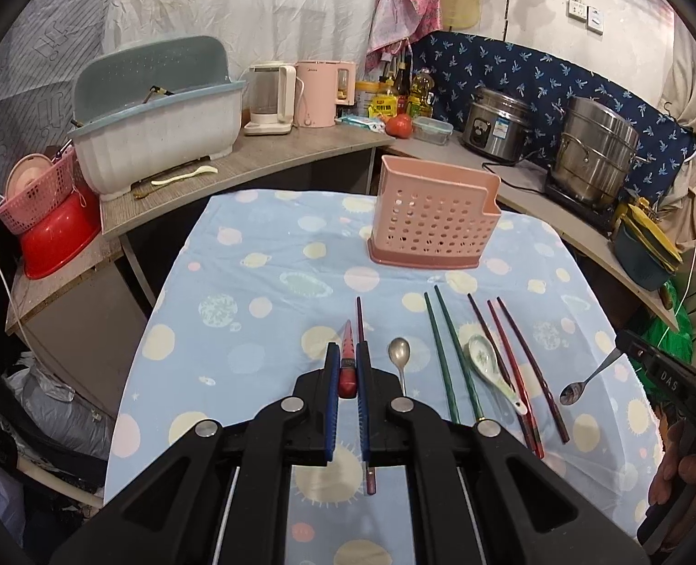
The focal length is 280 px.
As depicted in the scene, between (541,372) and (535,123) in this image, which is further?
(535,123)

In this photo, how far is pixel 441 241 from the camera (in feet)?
1.282

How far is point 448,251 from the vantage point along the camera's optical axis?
40.5 cm

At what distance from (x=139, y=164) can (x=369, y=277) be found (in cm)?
49.8

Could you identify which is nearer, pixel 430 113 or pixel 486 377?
pixel 486 377

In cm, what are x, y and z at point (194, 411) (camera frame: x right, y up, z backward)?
(-15.6, -13.2, -23.5)

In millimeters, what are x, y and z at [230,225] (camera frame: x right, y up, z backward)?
(-201, 97, -444)

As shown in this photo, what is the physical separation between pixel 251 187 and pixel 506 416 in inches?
23.98

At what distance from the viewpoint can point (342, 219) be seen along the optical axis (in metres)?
0.483

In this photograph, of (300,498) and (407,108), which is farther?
(407,108)

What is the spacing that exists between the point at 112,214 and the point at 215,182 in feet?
0.710

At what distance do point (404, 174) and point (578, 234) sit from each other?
0.603 metres

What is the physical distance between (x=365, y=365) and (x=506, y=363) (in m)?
0.289

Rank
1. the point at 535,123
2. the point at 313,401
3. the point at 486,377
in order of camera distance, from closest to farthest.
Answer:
the point at 313,401, the point at 486,377, the point at 535,123

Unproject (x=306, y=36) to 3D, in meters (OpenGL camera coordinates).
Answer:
(-0.150, 0.897, -0.724)

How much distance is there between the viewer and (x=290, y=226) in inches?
17.82

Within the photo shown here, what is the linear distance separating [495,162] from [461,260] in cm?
69.5

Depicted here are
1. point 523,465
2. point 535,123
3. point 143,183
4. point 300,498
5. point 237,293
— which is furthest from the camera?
point 535,123

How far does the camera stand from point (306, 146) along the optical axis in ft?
2.103

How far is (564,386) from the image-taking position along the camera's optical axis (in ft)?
0.888

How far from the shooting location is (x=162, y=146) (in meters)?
0.423

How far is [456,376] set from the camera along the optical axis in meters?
0.292

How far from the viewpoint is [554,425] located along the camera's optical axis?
0.235m
